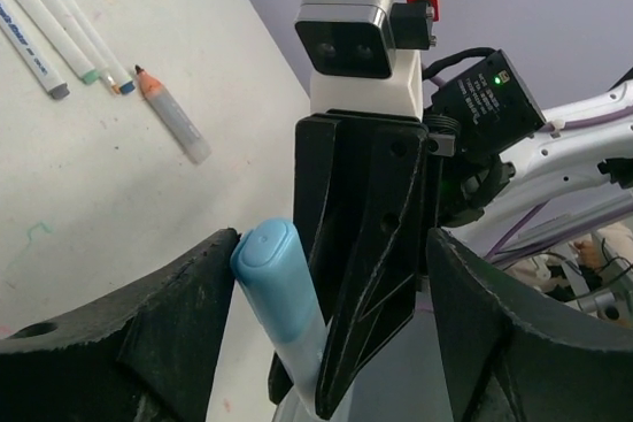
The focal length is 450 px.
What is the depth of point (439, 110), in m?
0.273
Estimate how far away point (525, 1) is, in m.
0.737
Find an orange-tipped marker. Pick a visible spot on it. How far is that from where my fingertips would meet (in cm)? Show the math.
Where the fingertips would meet: at (335, 233), depth ≈ 14.8 cm
Orange-tipped marker: at (169, 115), depth ≈ 40.8 cm
Forward = object depth - fingertip depth = 40.8 - 14.8 = 26.0 cm
Right of the fingertips ≈ -16.6 cm
Down from the fingertips ≈ -6.4 cm
Total distance = √(forward² + right² + down²) = √(26.0² + (-16.6)² + (-6.4)²) = 31.5 cm
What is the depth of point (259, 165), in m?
0.532
